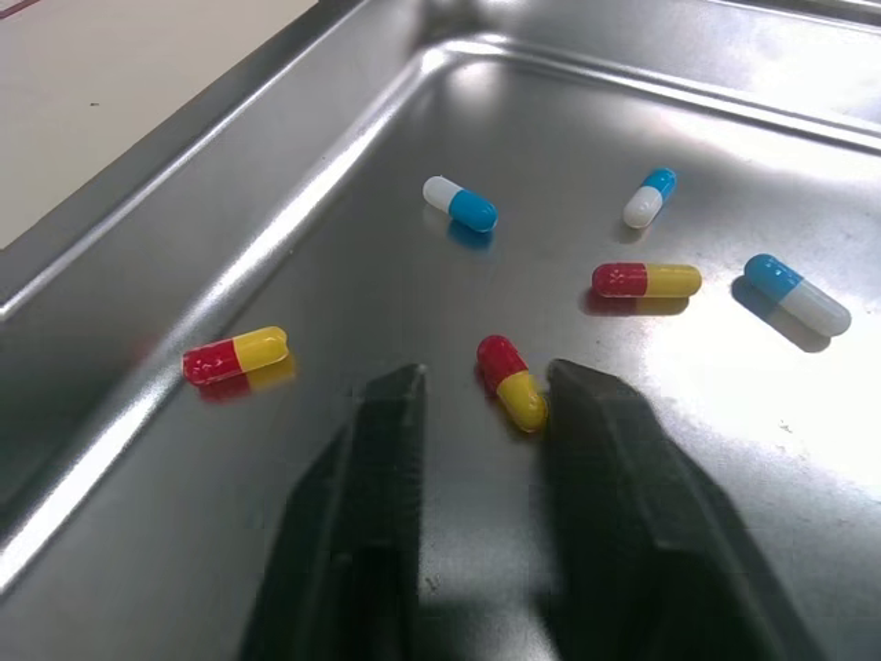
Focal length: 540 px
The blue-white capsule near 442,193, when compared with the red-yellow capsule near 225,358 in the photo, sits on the right.
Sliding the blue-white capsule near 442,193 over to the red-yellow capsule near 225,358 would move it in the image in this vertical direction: down.
